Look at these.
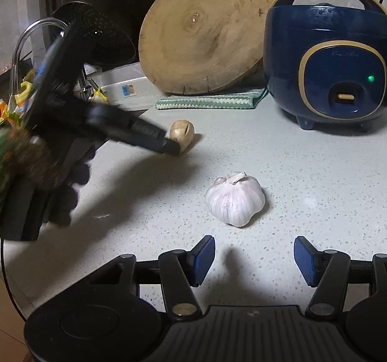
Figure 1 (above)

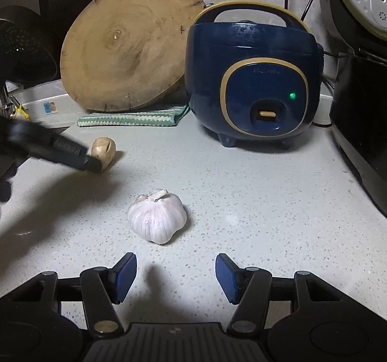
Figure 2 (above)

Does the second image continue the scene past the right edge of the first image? Yes
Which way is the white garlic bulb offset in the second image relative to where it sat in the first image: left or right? Left
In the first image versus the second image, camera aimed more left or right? Left
